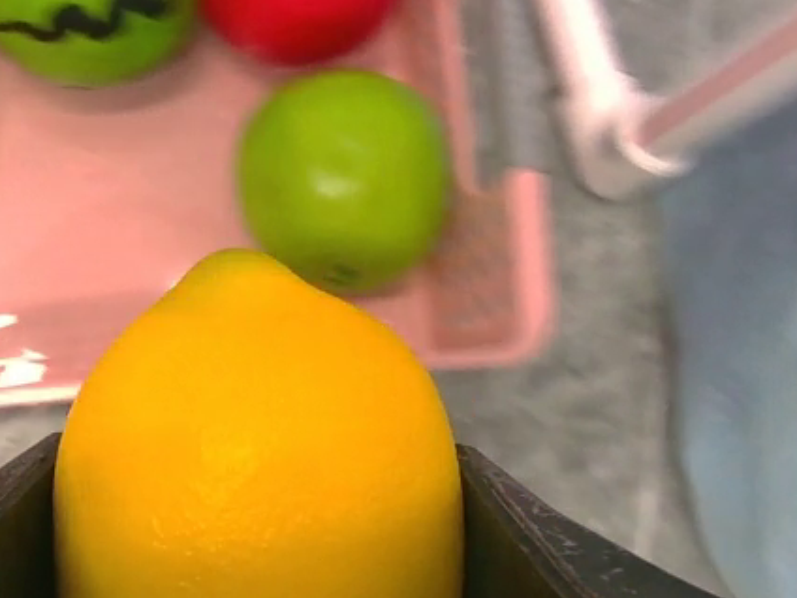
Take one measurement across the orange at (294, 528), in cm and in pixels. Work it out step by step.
Real size ≈ 5.9 cm
Opposite edges: (55, 528), (461, 528)
Size in pixels = 461 - 55 = 406 px
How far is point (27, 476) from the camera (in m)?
0.118
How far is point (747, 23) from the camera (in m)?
0.390
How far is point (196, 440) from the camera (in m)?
0.107
